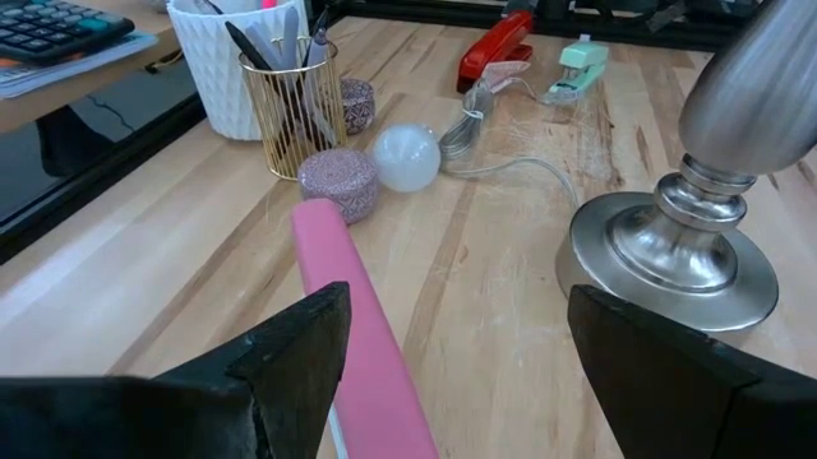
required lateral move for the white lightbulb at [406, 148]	Left
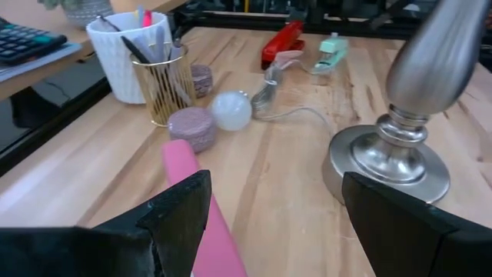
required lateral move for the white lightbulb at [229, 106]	Left
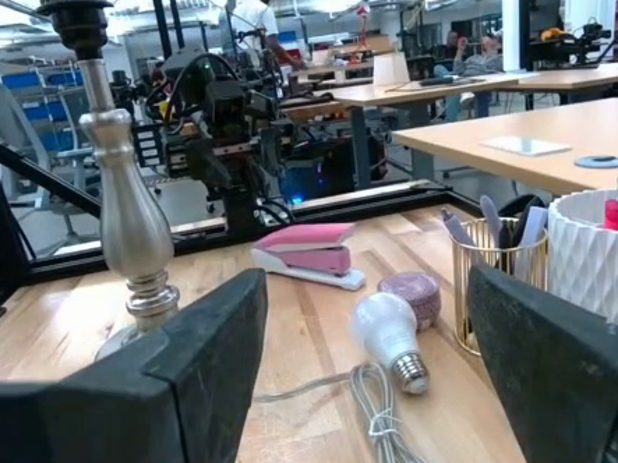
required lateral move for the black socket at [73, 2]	Left
